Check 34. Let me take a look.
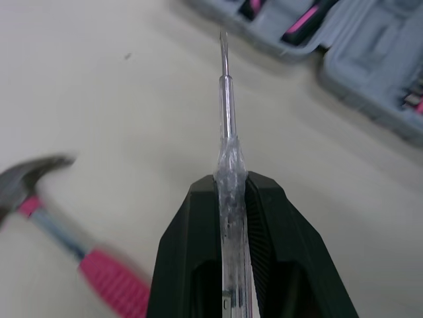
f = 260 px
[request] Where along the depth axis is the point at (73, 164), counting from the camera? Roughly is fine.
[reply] roughly 174 millimetres
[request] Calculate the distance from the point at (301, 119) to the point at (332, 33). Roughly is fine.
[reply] roughly 62 millimetres
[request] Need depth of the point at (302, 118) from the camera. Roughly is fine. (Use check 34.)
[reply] roughly 174 millimetres
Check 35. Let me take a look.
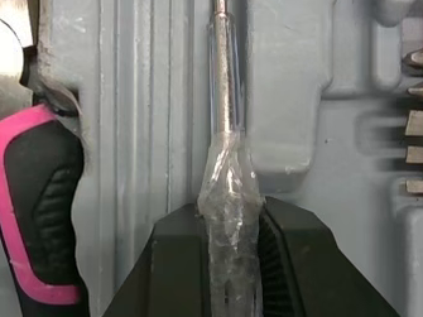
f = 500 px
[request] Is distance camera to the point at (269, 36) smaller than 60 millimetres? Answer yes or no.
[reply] no
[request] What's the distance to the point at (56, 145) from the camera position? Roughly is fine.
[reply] roughly 106 millimetres
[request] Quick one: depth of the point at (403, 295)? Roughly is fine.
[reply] roughly 112 millimetres
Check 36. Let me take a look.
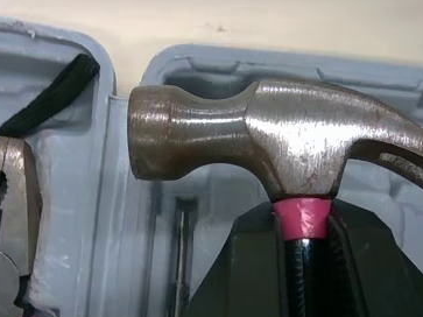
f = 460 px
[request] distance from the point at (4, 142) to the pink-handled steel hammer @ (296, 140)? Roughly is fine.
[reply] roughly 102 millimetres
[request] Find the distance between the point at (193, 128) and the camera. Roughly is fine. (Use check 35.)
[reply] roughly 109 millimetres
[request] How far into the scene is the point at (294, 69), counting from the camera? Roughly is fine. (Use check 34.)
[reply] roughly 180 millimetres
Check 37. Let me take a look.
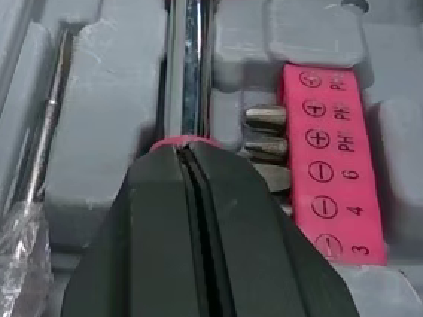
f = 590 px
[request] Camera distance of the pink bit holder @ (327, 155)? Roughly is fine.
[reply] roughly 116 millimetres
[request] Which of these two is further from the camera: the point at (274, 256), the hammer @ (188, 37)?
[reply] the hammer @ (188, 37)
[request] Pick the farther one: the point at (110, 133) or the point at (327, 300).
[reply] the point at (110, 133)
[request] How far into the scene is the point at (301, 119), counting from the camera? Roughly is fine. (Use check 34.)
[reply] roughly 173 millimetres
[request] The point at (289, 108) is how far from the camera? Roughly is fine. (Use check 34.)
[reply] roughly 175 millimetres
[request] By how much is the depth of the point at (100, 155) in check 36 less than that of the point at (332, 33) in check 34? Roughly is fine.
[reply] 24 millimetres
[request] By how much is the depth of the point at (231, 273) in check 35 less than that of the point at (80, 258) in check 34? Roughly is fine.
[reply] 60 millimetres
